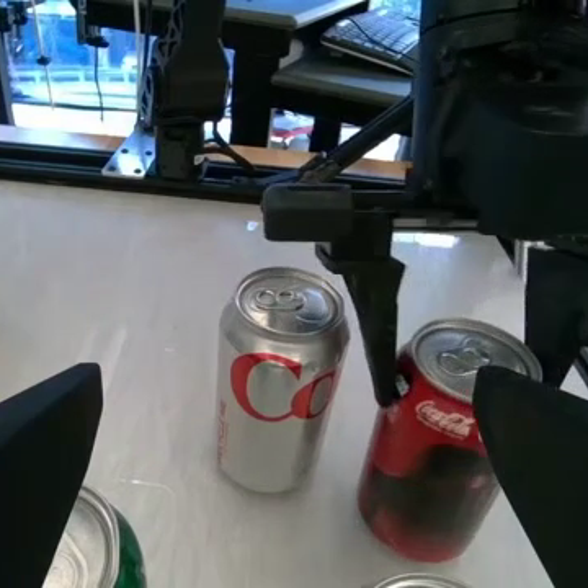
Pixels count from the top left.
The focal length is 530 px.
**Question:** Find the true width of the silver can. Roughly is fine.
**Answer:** about 2 inches

